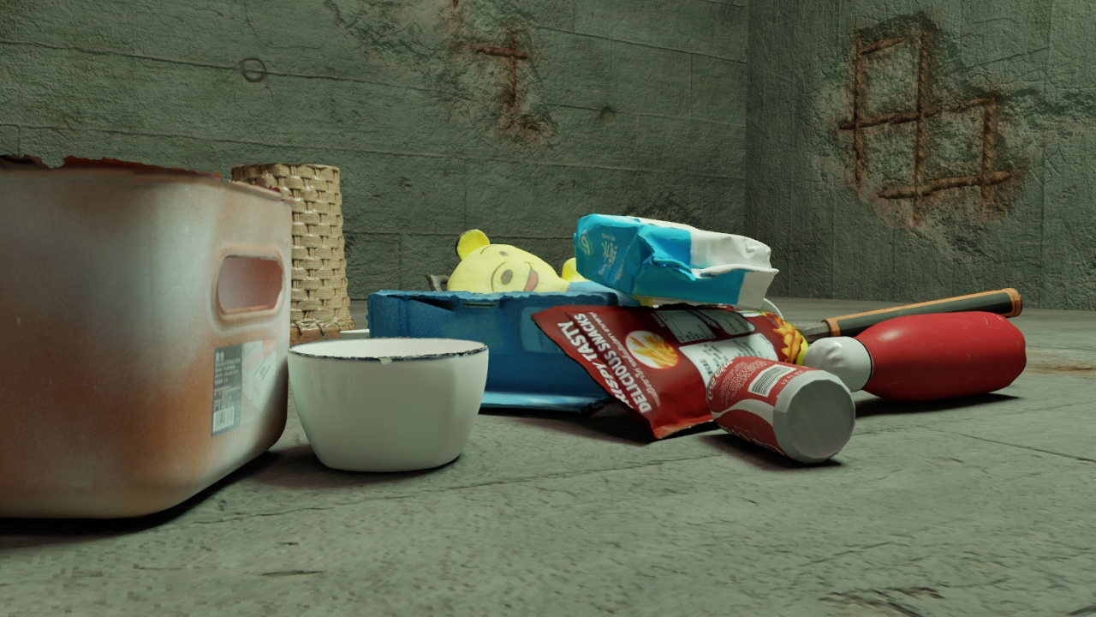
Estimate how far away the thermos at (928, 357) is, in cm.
64.9
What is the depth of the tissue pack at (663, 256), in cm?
66.9
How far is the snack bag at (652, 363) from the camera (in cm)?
59.3
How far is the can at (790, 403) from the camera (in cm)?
48.4
